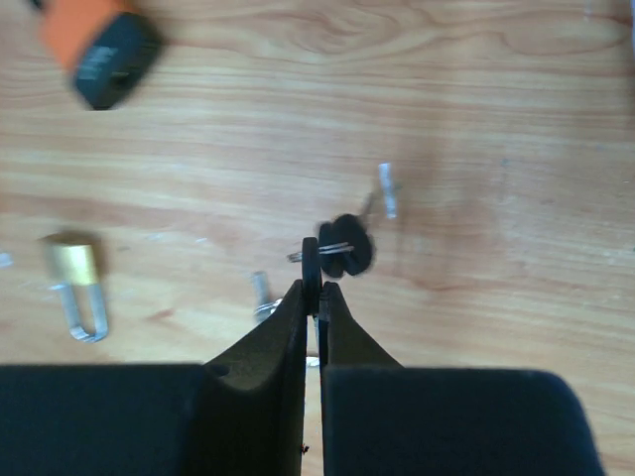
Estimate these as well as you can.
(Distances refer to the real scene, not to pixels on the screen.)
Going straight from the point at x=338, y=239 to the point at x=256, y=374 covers 8.1 cm.
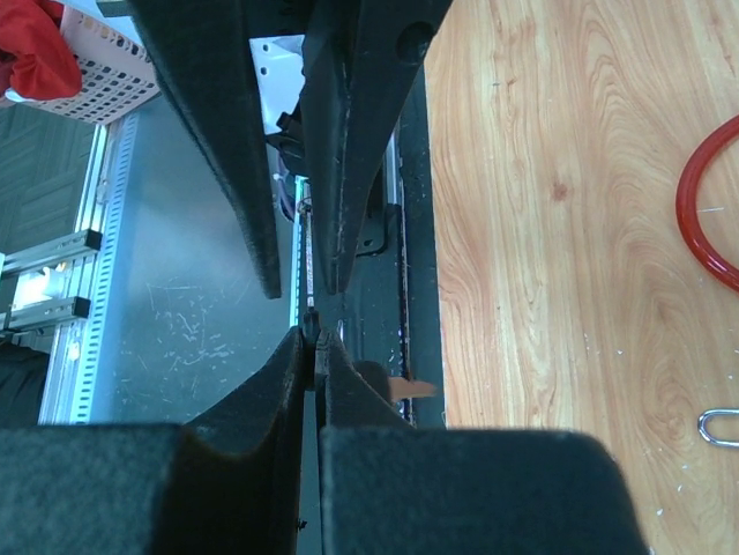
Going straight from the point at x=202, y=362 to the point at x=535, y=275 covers 38.4 cm.
